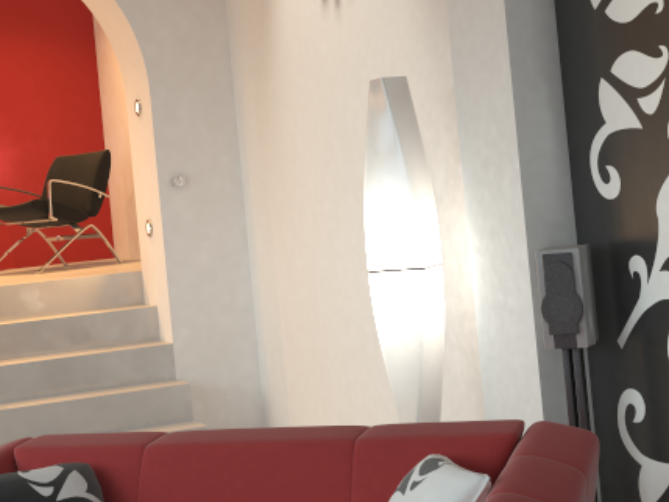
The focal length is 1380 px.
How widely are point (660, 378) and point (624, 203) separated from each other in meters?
0.57

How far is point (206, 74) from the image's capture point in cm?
779

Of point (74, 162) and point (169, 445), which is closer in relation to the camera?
point (169, 445)

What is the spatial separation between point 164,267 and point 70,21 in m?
3.50

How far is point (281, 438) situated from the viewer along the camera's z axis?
12.1 ft

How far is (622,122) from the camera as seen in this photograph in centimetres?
457

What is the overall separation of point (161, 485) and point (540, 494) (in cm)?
112

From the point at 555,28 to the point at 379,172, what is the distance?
0.86 m

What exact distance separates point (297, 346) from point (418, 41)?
7.16 ft

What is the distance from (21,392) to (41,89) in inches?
144

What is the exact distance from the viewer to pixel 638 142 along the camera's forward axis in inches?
177

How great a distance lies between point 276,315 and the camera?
760 cm

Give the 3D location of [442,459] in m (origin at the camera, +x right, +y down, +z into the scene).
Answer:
(0.25, 0.50, 3.36)

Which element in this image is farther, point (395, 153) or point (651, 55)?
point (395, 153)

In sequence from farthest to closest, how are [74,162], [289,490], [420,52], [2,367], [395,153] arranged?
[74,162] > [2,367] > [420,52] > [395,153] > [289,490]

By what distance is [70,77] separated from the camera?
10.5 m

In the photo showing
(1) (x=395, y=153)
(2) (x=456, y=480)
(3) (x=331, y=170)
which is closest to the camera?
(2) (x=456, y=480)

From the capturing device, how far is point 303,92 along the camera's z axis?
22.8 feet

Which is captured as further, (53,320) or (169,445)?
(53,320)

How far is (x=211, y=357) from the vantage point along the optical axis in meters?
7.81

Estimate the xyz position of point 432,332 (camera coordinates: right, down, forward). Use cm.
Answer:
(37, 31, 526)

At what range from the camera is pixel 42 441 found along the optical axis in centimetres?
393

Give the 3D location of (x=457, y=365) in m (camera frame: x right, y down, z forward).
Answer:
(0.50, 0.47, 5.77)
